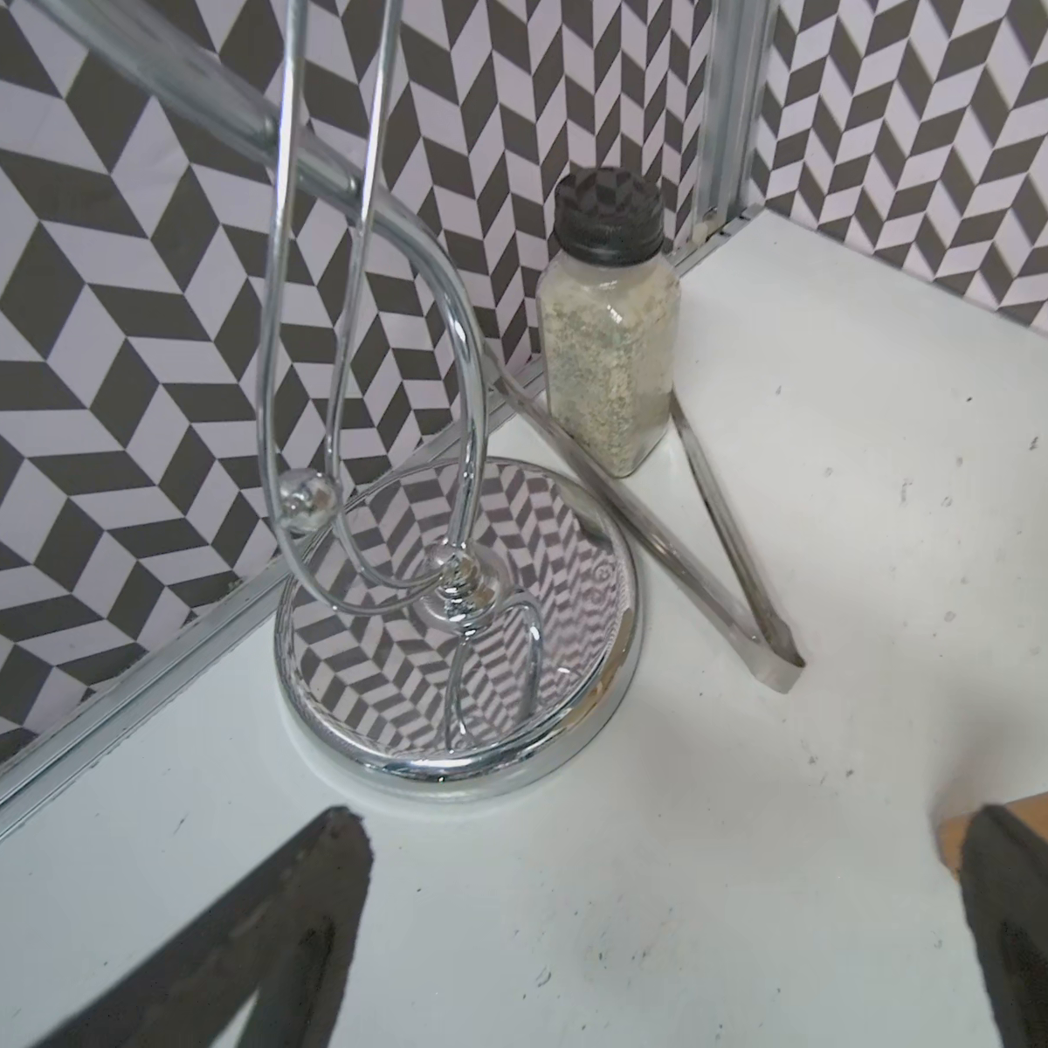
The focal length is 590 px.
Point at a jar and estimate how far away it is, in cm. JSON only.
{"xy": [610, 278], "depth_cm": 25.0}
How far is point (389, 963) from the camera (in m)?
0.206
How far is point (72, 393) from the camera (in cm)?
23.3
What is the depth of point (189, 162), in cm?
22.7
